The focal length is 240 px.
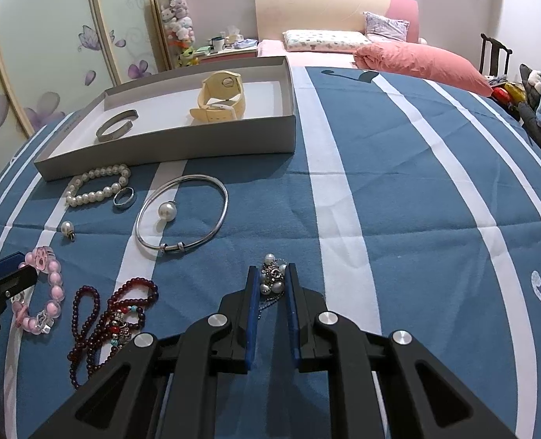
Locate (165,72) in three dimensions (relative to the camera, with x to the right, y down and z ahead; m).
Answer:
(-0.169, -0.234, 0.309)

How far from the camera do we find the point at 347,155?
192 millimetres

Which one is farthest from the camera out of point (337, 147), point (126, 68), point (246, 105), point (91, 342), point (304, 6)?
point (304, 6)

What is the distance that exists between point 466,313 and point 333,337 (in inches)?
4.11

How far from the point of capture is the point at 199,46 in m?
1.701

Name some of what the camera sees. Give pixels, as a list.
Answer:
- fine chain (273, 286)

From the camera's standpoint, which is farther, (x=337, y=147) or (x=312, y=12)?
(x=312, y=12)

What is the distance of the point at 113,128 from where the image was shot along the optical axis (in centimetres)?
27.1

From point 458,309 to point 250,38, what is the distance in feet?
7.499

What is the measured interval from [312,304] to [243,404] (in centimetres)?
6.2

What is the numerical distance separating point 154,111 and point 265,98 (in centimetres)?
15.4

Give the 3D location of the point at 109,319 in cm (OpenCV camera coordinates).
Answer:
(-9.9, 6.2, 11.5)

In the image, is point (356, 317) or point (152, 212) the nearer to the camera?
point (356, 317)

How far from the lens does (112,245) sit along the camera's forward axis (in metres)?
0.150

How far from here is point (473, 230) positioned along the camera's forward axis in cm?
13.5

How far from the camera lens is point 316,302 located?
89mm

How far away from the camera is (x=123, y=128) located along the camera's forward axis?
0.245m

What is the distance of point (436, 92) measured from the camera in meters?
0.297
